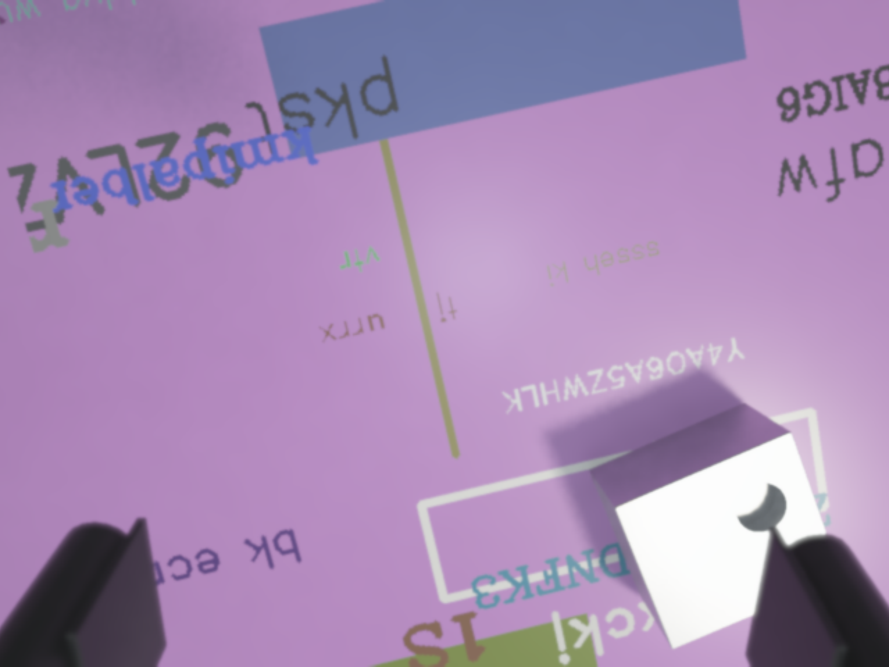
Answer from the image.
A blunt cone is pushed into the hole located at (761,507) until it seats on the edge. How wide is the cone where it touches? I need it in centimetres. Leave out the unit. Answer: 2
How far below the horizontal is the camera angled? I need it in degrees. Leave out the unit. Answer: 79
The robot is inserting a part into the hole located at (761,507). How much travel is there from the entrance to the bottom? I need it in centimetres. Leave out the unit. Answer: 1
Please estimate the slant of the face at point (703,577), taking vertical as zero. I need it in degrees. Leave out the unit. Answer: 90
